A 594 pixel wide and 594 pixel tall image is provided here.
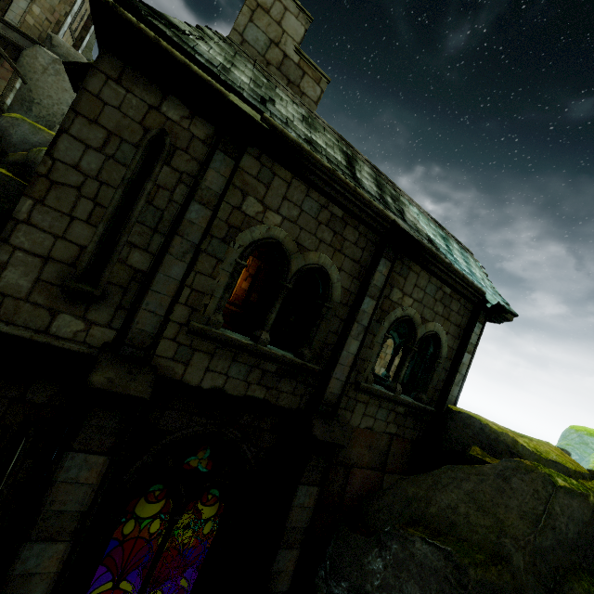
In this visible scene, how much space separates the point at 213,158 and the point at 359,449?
21.6 feet

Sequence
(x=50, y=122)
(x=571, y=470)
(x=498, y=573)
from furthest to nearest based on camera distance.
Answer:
(x=50, y=122) → (x=571, y=470) → (x=498, y=573)

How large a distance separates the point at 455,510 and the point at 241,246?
5982mm

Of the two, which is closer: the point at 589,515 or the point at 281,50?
the point at 589,515

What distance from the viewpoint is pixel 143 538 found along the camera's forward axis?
7.92 meters

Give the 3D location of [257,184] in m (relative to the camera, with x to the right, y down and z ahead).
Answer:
(-0.66, -1.88, 4.94)

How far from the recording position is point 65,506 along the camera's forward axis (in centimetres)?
386

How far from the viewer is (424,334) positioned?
7.34m

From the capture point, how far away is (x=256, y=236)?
504 centimetres

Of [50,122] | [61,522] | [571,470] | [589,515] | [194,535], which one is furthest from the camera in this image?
[50,122]

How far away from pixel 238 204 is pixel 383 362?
19.8 meters

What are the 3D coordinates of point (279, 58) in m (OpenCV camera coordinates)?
(-0.37, -5.13, 6.40)

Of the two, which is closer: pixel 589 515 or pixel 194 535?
pixel 589 515

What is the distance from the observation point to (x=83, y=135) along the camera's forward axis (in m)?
3.92

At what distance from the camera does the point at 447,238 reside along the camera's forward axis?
29.4ft

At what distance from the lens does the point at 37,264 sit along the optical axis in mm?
3855

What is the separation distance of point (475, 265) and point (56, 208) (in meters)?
10.6

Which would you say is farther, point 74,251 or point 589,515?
point 589,515

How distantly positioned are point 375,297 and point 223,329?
3.18 m

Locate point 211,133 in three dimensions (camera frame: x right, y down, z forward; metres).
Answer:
(-1.34, -2.56, 4.64)

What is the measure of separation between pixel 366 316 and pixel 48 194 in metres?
5.49

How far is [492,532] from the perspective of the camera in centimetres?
476

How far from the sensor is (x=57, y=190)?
3.86m
